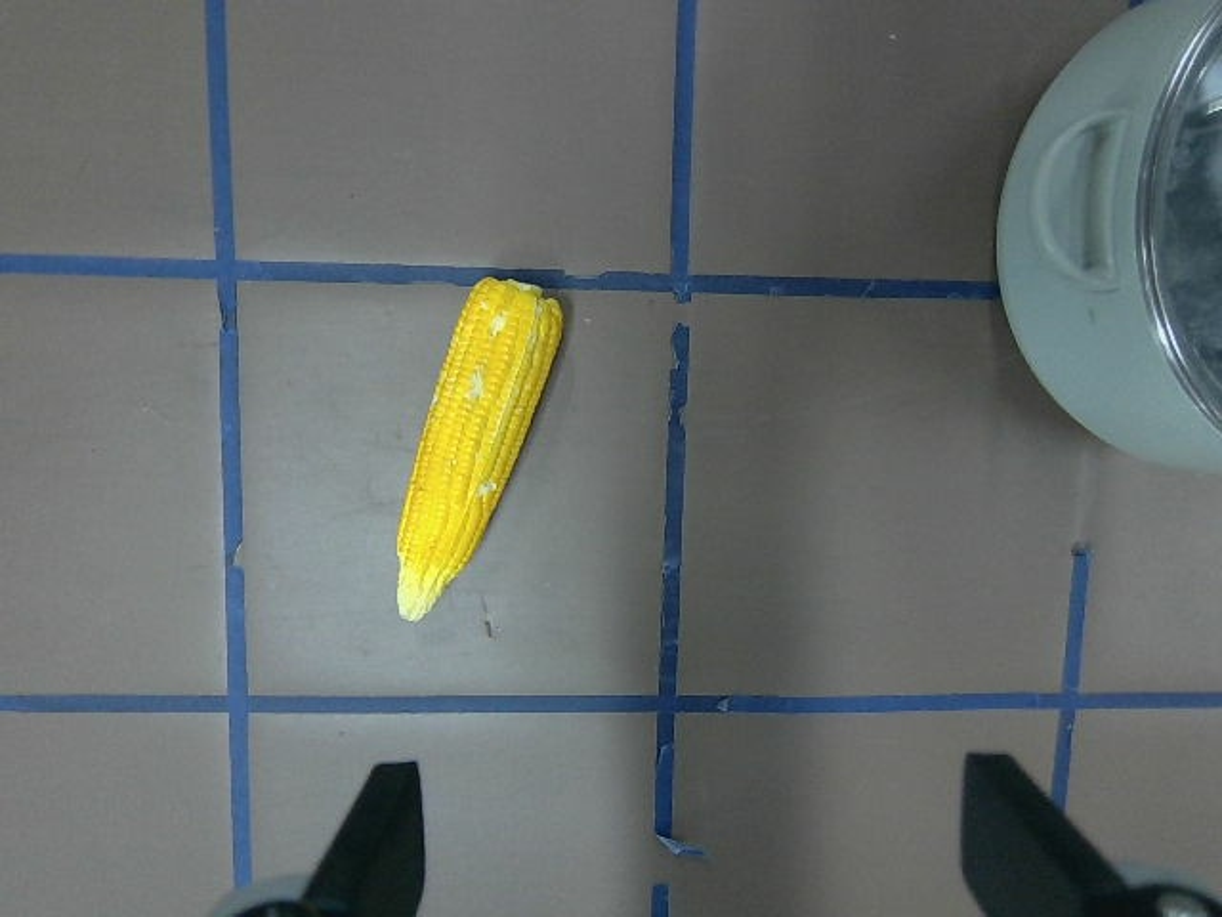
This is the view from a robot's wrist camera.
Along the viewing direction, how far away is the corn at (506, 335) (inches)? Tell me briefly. In camera coordinates, the corn at (506, 335) has a depth of 17.2 in.
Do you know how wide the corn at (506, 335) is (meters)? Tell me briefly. Edge to edge, the corn at (506, 335) spans 0.047 m.
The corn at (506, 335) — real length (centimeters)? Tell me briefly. At full length, the corn at (506, 335) measures close to 18.4 cm.
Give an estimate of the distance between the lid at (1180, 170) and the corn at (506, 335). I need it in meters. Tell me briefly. A string stretched from the lid at (1180, 170) to the corn at (506, 335) would measure 0.302 m.
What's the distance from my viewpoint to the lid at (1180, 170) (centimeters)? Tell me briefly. Measured from the camera, the lid at (1180, 170) is 36.2 cm away.
